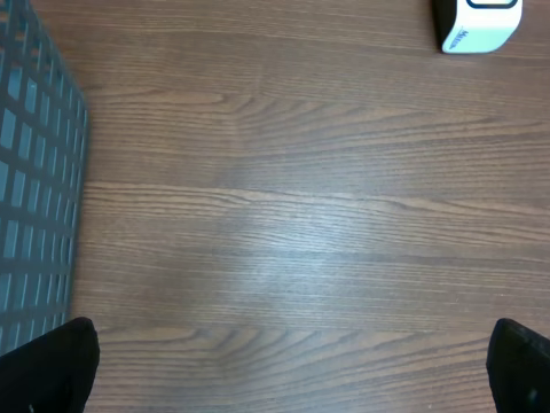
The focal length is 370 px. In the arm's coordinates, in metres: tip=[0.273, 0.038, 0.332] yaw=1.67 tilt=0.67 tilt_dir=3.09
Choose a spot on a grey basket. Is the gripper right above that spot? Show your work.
Grey basket: at (4, 125)
Going straight down, the gripper lands at: (251, 298)
Offset right in the picture ~ -0.173 m
Offset up in the picture ~ 0.117 m
Picture right, in the arm's axes = (cos(yaw), sin(yaw)) = (cos(1.67), sin(1.67)) = (-0.099, 0.995)
Picture up, in the arm's axes = (-sin(yaw), cos(yaw)) = (-0.995, -0.099)
Move = offset right * picture right + offset up * picture up = -0.173 * (-0.099, 0.995) + 0.117 * (-0.995, -0.099) = (-0.099, -0.184) m
Target = tip + move = (0.273, 0.038) + (-0.099, -0.184) = (0.174, -0.146) m
Length of the move = sqrt((-0.099)**2 + (-0.184)**2) = 0.209 m
Lined up (within 0.02 m)? 0.209 >= 0.02, so no
